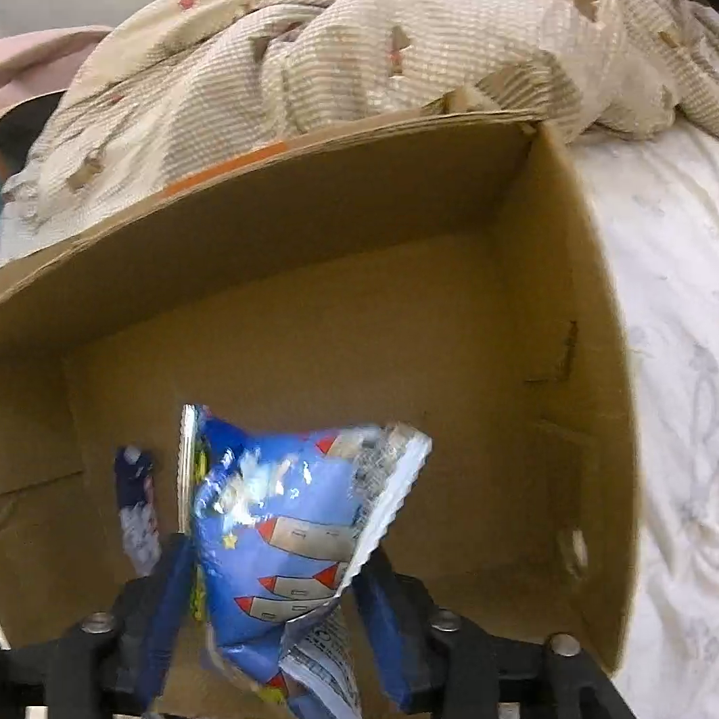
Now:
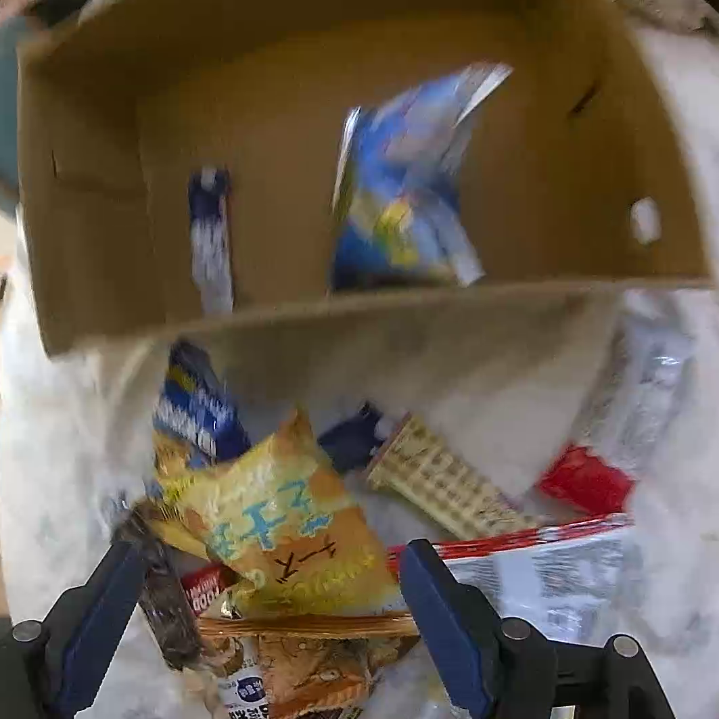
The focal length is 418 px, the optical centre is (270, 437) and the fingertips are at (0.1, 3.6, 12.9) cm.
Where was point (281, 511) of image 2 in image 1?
out of view
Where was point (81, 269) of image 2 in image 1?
[31, 576]
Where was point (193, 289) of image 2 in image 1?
[133, 570]
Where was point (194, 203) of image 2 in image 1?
[120, 489]
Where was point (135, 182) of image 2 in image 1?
[69, 455]
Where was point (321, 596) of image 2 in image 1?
out of view
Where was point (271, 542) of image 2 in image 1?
out of view
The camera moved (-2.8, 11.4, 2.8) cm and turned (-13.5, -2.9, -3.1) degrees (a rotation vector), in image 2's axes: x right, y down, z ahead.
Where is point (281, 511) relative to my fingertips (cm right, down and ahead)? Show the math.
Match in image 1: out of view, so can't triangulate
Depth by eye ≈ 14.2 cm
Right of the camera = (x − centre x) × depth / focal length = (281 − 270) × 14.2 / 418 = 0.4 cm
Down from the camera = (y − centre y) × depth / focal length = (511 − 437) × 14.2 / 418 = 2.5 cm
Offset = (right, down, depth) − fingertips = (0.4, 2.5, 14.2) − (0.1, 3.6, 12.9) = (0.3, -1.1, 1.3) cm
If I closed now, would that point be between the fingertips? no
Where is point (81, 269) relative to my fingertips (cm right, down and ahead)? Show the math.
Match in image 1: (31, 576)
Lens distortion: too large to triangulate
Depth by eye ≈ 19.3 cm
Right of the camera ≈ -10.1 cm
Down from the camera ≈ -8.9 cm
Offset = (right, down, depth) − fingertips = (-10.1, -8.9, 19.3) − (0.1, 3.6, 12.9) = (-10.2, -12.5, 6.4) cm
If I closed now, would that point be between the fingertips? no
